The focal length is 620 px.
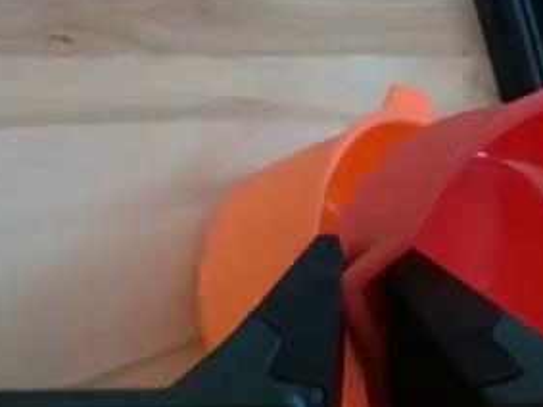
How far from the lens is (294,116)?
209mm

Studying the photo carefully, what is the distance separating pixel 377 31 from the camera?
9.80 inches

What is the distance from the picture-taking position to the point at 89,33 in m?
0.164

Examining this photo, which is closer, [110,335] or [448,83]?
[110,335]

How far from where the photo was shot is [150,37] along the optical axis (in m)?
0.176

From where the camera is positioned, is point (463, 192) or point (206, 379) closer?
point (206, 379)

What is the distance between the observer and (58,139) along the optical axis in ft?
0.504

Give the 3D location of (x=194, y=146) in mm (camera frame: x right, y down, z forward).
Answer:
(-22, -17, 180)

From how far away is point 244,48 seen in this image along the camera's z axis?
199mm

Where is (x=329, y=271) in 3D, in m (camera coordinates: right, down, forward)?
(0.008, 0.010, 0.089)

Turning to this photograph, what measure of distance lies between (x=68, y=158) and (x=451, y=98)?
0.186 m

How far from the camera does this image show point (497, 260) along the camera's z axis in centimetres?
13.9

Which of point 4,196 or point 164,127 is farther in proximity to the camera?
point 164,127

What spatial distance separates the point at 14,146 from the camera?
14.6 cm

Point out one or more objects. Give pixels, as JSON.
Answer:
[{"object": "orange cup", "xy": [294, 237]}]

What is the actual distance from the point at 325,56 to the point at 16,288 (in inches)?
5.28

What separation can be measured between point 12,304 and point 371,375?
8.7cm

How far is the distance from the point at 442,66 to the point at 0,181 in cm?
20.4
